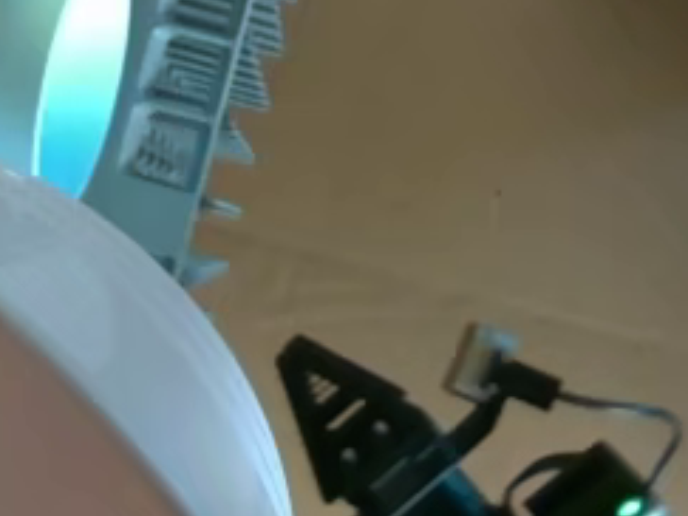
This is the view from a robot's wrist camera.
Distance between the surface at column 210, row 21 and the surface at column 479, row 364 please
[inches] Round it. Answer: approx. 9 in
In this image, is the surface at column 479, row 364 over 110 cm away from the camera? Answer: no
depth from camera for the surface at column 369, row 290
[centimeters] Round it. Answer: approx. 107 cm
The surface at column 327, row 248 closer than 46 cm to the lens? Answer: no
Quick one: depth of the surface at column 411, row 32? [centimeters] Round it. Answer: approx. 107 cm
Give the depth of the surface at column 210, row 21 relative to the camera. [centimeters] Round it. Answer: approx. 47 cm
